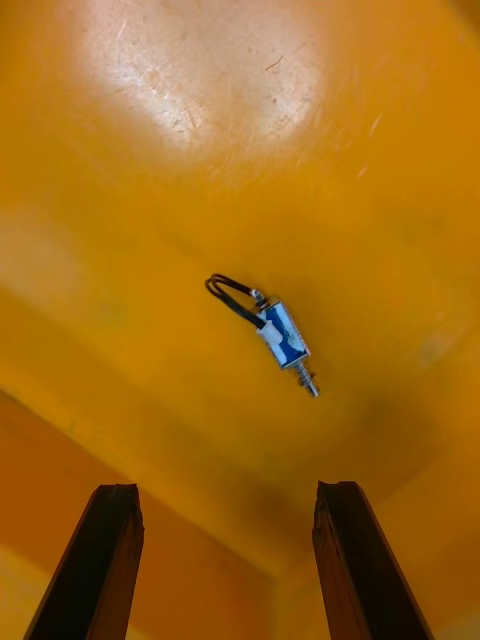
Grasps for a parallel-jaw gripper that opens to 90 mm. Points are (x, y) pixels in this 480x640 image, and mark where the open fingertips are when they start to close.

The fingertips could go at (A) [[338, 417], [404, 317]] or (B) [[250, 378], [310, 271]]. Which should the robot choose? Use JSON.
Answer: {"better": "B", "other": "misses"}

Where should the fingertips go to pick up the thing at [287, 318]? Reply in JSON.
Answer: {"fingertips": [[251, 360], [319, 307]]}

